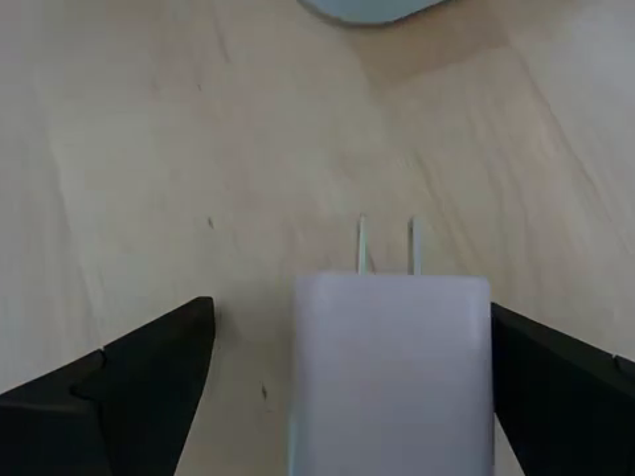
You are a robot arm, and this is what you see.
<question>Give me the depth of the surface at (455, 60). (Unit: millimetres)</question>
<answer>about 135 millimetres</answer>
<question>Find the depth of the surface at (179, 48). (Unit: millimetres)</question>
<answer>about 134 millimetres</answer>
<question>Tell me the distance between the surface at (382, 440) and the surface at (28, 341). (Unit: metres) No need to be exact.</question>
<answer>about 0.10 metres</answer>
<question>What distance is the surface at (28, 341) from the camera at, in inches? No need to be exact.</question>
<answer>about 4 inches</answer>
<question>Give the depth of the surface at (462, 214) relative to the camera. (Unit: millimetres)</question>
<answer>about 122 millimetres</answer>
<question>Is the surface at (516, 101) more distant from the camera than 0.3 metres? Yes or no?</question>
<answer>no</answer>
